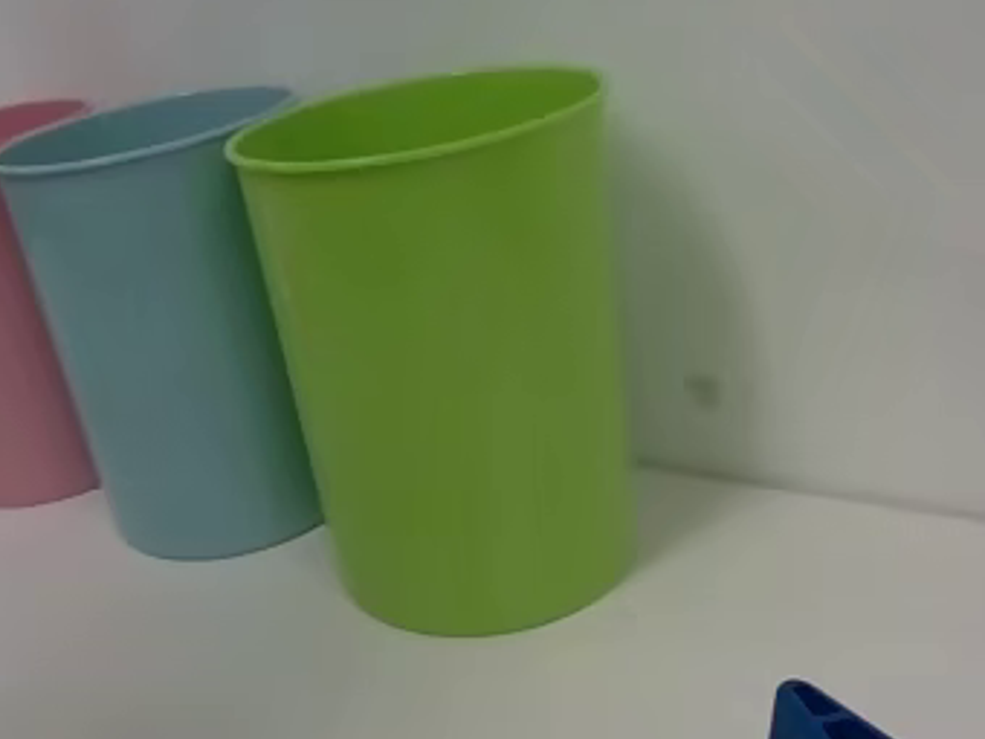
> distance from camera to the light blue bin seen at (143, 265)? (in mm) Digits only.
540
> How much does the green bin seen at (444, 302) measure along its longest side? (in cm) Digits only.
26.7
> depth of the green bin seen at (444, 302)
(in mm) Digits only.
444
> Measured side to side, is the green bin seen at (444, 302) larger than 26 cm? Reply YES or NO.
NO
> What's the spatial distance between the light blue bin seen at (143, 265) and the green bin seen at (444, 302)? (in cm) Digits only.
16.7
